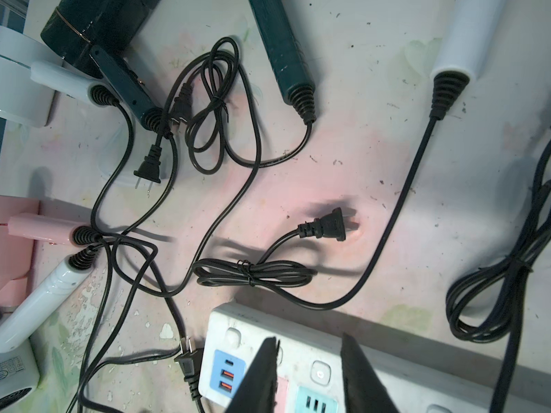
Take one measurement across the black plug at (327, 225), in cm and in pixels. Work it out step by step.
Real size ≈ 4.0 cm
Edges: (298, 231), (344, 223)
Size in the image = √((344 − 298)² + (231 − 223)²) = 47 px
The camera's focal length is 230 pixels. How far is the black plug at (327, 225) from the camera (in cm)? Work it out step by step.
Depth = focal length × real size ÷ size in the image = 230 × 4.0 ÷ 47 = 19.6 cm
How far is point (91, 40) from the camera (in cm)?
29.2
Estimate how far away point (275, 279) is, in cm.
21.8
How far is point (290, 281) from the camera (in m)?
0.214
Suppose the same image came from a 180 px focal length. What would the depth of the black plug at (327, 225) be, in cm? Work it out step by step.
Depth = focal length × real size ÷ size in the image = 180 × 4.0 ÷ 47 = 15.3 cm
